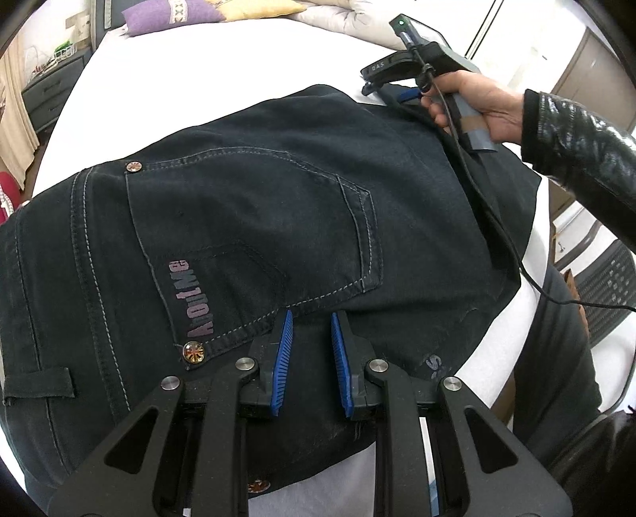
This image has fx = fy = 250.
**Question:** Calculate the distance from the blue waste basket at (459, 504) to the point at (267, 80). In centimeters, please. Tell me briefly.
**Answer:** This photo doesn't show any blue waste basket.

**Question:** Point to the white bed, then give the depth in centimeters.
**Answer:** (206, 76), 29.9 cm

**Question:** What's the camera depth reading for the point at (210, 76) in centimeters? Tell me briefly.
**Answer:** The camera sees the point at (210, 76) at a depth of 29.9 cm.

